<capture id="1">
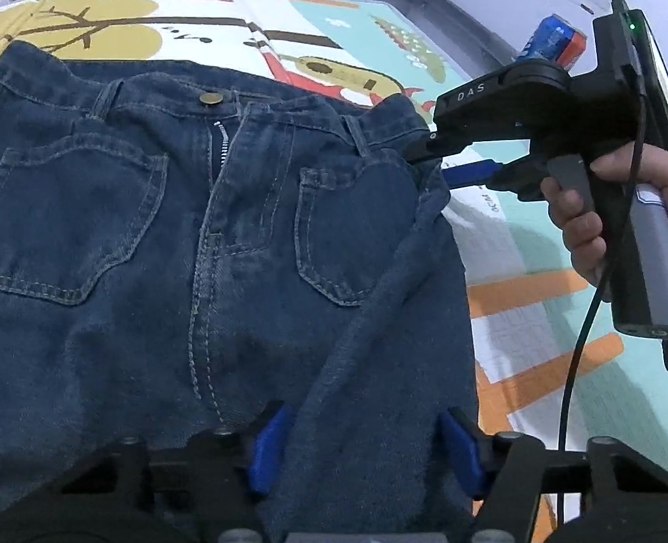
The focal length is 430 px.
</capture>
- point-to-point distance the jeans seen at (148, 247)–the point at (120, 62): 8.8 inches.
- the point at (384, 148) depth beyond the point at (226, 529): 10.0 inches.
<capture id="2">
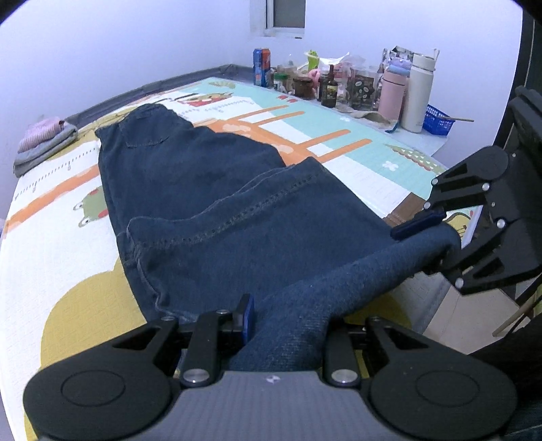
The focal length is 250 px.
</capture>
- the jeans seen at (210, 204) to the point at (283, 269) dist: 5.3 inches.
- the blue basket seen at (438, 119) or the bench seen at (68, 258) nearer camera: The bench.
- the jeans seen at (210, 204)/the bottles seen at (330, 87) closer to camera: The jeans.
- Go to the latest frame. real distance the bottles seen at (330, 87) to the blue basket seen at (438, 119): 14.1 inches.
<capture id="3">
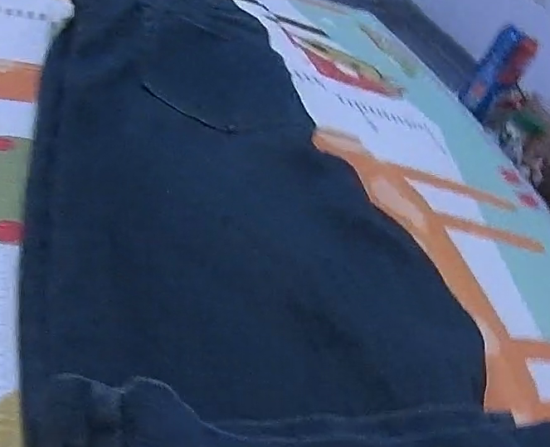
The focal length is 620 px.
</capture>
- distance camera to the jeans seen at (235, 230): 14.2 inches.
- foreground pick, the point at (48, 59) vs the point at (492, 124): The point at (48, 59).
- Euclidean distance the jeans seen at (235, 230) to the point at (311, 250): 1.8 inches.
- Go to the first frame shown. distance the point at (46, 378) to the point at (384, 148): 10.4 inches.
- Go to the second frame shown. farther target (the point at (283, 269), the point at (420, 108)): The point at (420, 108).
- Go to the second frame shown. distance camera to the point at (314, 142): 19.8 inches.
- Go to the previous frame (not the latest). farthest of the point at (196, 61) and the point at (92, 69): The point at (196, 61).
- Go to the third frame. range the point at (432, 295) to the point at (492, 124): 23.6 inches.
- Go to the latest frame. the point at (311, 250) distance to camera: 14.5 inches.
